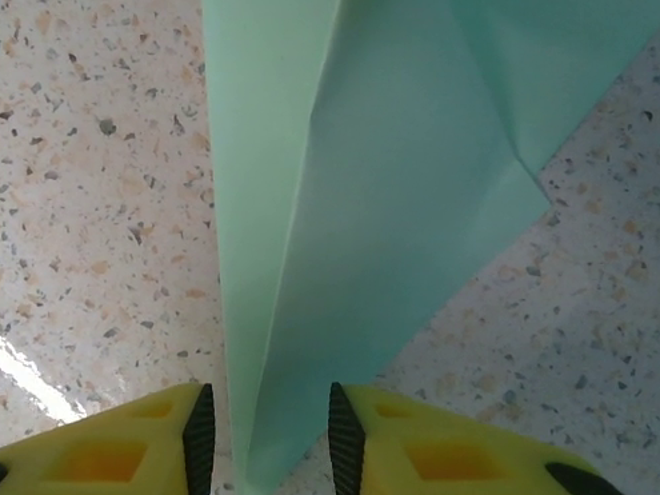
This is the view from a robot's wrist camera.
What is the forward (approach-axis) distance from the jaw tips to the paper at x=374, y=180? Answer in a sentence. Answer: For the fingertips to be even with the paper at x=374, y=180, the arm must advance 3.7 centimeters.
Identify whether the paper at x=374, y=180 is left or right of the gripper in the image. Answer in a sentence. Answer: In this image, the paper at x=374, y=180 sits on the gripper's right.
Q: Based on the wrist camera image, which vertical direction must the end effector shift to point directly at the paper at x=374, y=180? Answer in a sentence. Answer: To line up on the paper at x=374, y=180, the camera view shows the gripper should go up.
